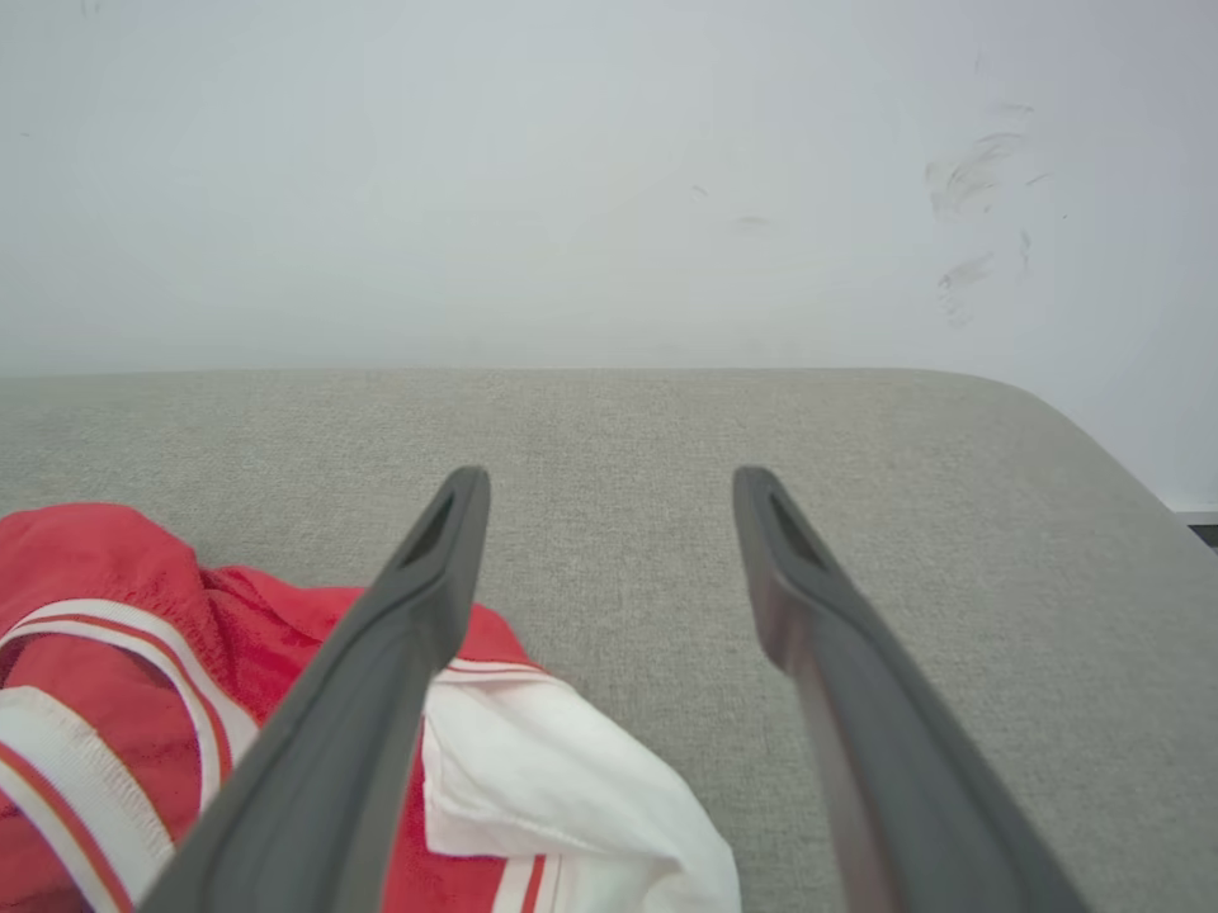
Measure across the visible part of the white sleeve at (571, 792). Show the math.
Real size: about 7.7 cm
Edge pixels: (424, 792), (690, 792)
Size in the image = 690 - 424 = 266 px
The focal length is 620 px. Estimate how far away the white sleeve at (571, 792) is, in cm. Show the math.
Distance from the camera = focal length * real size / size in the image = 620 * 7.7 / 266 = 17.9 cm
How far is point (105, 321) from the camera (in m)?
0.62
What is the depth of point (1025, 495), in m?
0.34
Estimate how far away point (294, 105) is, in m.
0.51
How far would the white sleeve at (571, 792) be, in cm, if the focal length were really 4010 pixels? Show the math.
Distance from the camera = focal length * real size / size in the image = 4010 * 7.7 / 266 = 116.1 cm
